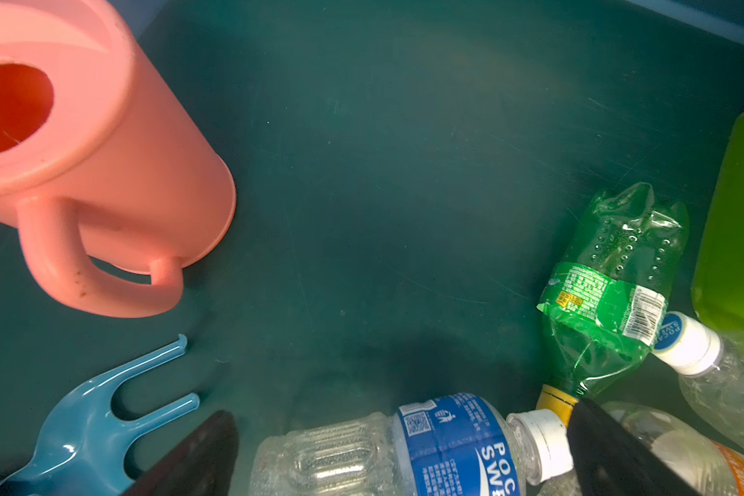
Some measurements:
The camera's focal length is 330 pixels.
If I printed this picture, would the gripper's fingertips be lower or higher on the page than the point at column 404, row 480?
higher
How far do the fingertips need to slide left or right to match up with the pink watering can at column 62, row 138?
4.6 inches left
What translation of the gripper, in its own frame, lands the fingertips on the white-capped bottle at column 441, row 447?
0.9 inches right, 2.6 inches down, 1.3 inches forward
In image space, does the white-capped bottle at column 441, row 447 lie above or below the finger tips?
below
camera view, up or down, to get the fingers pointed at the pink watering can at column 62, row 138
up
